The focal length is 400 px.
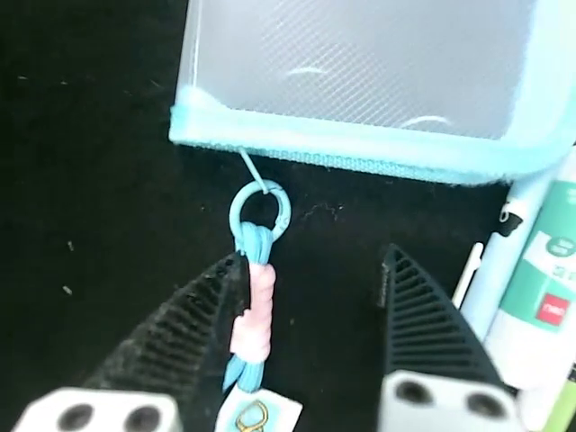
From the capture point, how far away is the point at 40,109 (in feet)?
0.48

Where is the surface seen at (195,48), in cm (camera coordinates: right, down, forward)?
(-3.5, -6.0, 14.5)

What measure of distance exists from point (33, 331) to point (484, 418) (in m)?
0.16

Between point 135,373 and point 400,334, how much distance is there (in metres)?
0.06

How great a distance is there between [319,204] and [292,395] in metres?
0.08

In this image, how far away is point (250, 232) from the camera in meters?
0.14

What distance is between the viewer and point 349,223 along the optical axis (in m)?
0.15

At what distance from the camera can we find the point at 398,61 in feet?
0.48

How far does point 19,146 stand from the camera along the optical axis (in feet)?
0.49

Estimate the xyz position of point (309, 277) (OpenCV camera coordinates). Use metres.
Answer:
(0.005, 0.024, 0.157)

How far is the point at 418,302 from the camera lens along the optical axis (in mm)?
106

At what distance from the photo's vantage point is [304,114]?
5.83 inches

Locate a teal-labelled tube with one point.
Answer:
[540,271]

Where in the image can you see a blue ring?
(262, 210)

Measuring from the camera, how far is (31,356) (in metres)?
0.16
